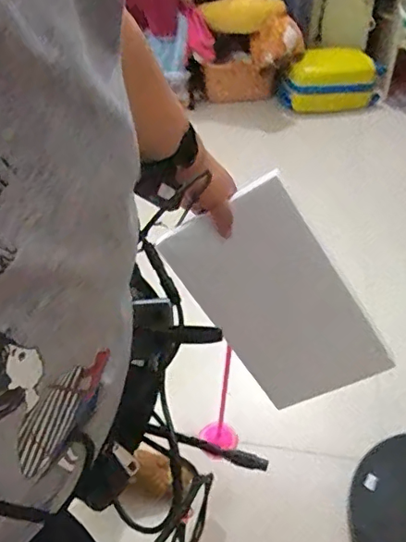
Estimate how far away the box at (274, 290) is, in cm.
73.9
